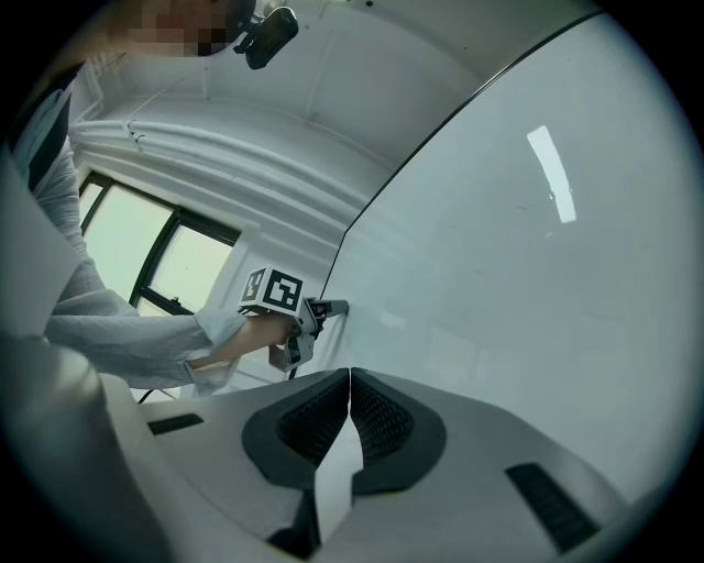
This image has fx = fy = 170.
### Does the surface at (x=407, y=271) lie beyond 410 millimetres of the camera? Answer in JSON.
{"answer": false}

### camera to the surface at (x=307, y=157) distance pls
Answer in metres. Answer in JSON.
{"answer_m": 1.420}

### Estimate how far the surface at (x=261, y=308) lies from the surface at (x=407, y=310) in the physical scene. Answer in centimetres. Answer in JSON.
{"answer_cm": 19.2}

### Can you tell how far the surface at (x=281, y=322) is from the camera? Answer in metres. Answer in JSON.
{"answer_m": 0.240}

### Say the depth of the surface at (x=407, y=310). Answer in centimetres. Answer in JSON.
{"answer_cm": 18.5}

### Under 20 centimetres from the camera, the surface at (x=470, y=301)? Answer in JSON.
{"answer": true}

